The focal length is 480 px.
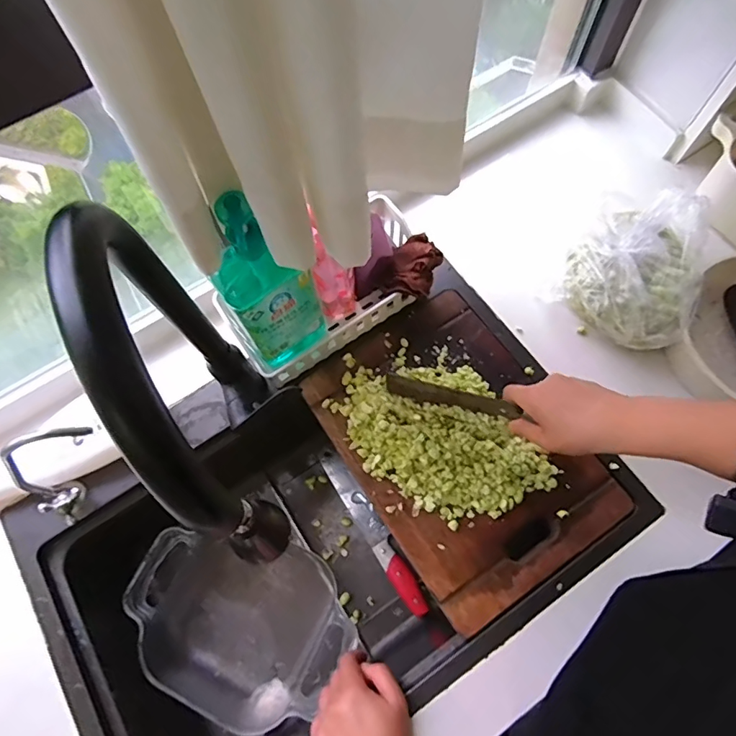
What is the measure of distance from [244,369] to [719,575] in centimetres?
51.5

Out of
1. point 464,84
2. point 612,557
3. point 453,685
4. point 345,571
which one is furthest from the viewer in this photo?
point 345,571

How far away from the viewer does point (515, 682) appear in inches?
20.49

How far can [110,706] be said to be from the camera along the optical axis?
544 millimetres

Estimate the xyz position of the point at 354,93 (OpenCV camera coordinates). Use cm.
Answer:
(-0.8, -17.4, 30.4)

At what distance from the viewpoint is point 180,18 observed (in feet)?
0.816

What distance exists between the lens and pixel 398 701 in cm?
50.3

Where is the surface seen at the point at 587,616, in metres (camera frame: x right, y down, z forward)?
(0.262, 0.296, 0.573)

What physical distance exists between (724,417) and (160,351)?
0.614 metres

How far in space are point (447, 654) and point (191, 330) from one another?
45.7 centimetres

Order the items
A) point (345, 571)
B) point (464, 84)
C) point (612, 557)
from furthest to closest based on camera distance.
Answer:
1. point (345, 571)
2. point (612, 557)
3. point (464, 84)

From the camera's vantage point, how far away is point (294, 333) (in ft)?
1.942

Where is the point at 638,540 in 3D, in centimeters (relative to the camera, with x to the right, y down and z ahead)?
(32.8, 20.9, 58.3)

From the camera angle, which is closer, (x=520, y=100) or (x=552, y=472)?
(x=552, y=472)

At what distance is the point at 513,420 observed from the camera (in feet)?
1.730

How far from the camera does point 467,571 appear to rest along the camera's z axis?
0.556 metres

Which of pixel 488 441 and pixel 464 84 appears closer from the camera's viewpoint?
pixel 464 84

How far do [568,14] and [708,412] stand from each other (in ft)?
2.098

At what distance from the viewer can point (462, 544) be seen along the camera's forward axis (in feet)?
1.857

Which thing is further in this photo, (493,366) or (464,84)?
(493,366)

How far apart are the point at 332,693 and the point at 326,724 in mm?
30

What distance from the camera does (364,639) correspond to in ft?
2.336
